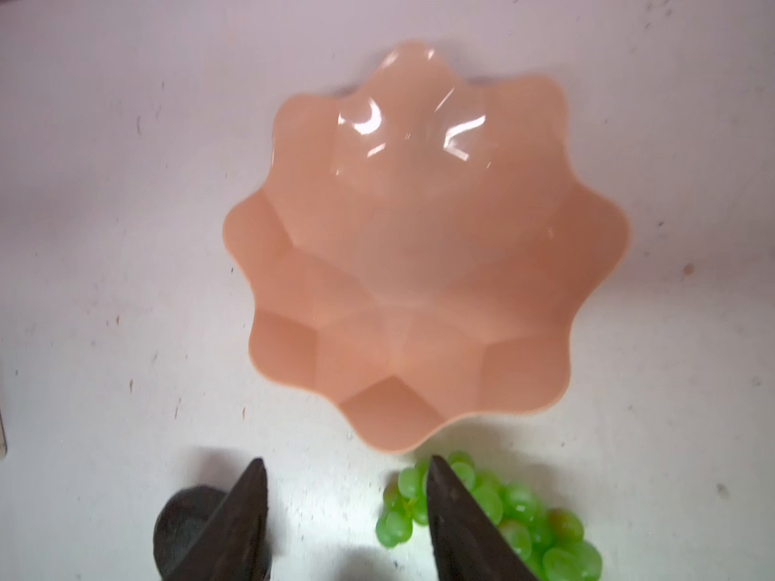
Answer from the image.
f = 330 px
What is the distance that the fingertips are from the fruit bowl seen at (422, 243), in cm? Round it. Spell it out.
twenty-one centimetres
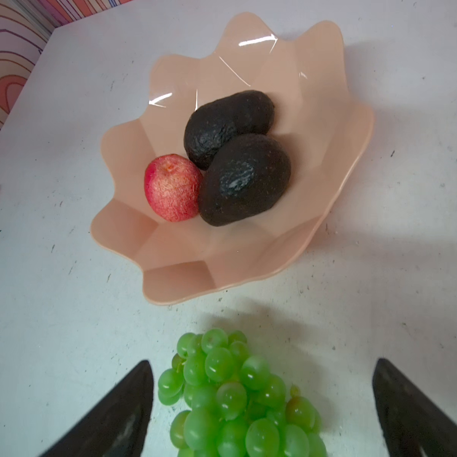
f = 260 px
What is the distance that the fingertips are from the fruit bowl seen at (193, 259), in cm? Round it. Spell it out.
fifteen centimetres
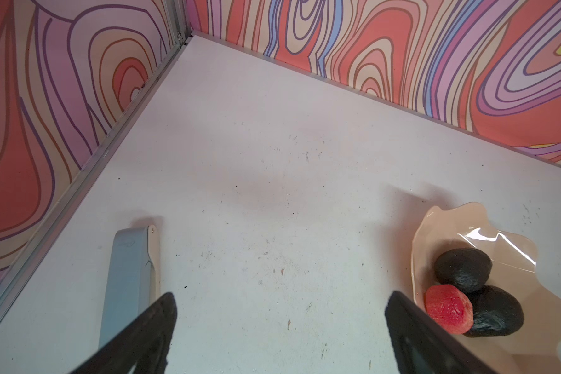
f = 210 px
What is the distance that the fingertips are from the dark pebbly avocado seen at (463, 265), in cm? Round it. Spell it out.
thirty-six centimetres
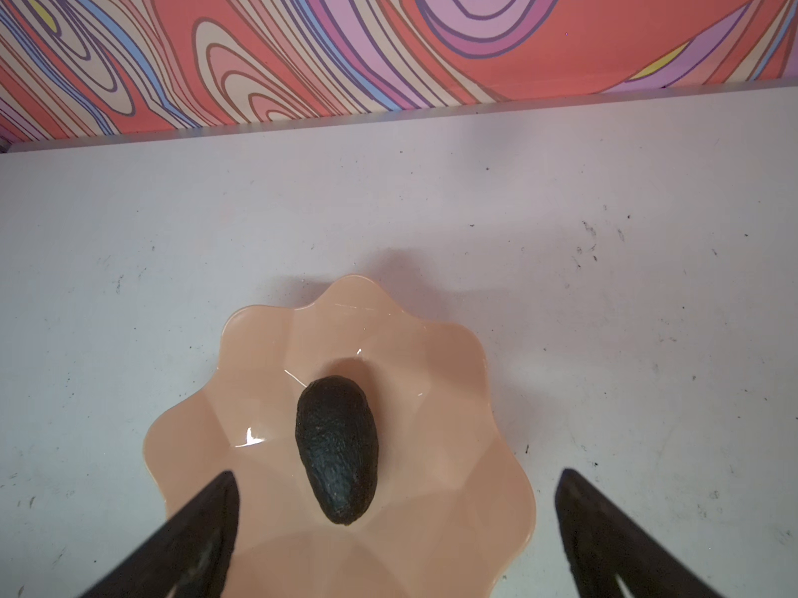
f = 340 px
What is the distance that the fingertips are from the dark pebbly avocado, in cm? Round it. Spell it out.
fifteen centimetres
